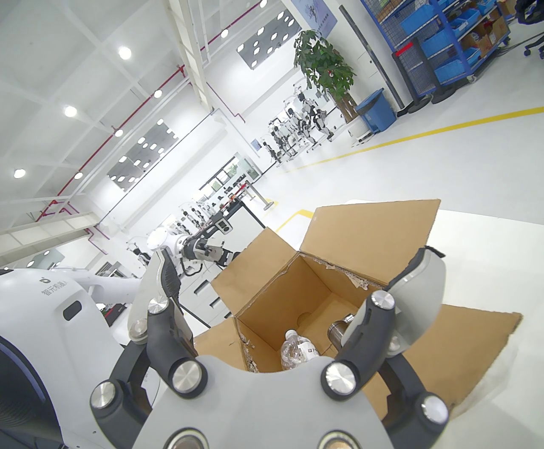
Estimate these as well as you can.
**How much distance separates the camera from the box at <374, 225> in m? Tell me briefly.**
Somewhere near 0.33 m.

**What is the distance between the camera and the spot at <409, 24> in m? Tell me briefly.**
2.13 m.

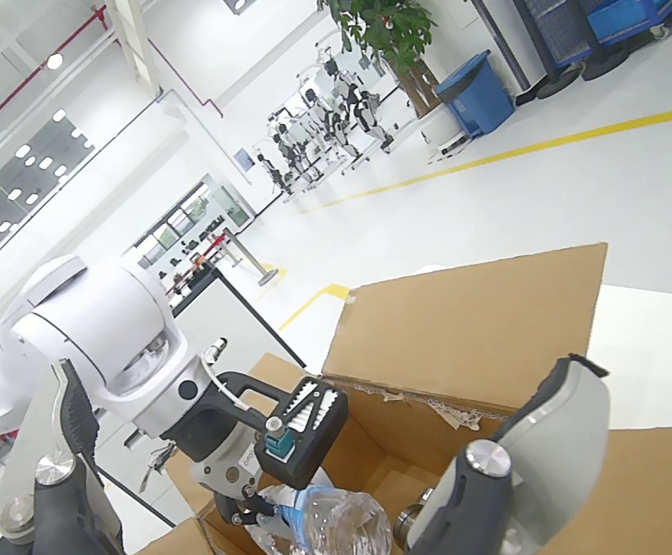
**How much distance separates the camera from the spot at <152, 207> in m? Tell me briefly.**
Somewhere near 5.58 m.

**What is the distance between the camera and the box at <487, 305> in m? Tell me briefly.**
0.34 m.

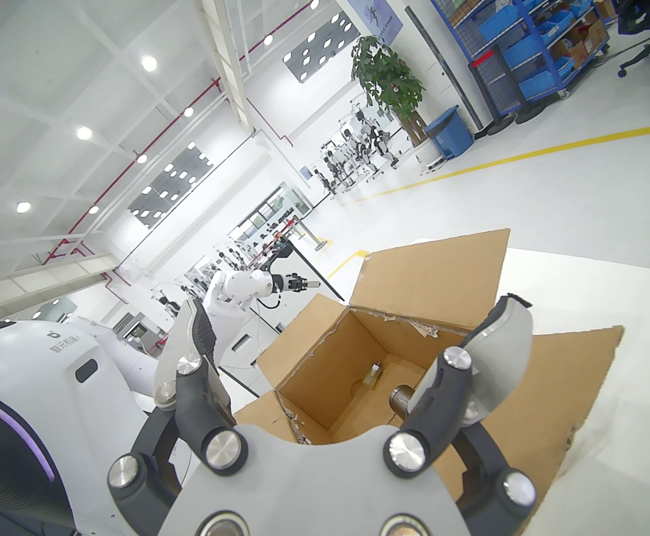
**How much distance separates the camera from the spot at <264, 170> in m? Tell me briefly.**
Somewhere near 5.78 m.

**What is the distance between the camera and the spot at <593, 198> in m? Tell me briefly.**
1.28 m.

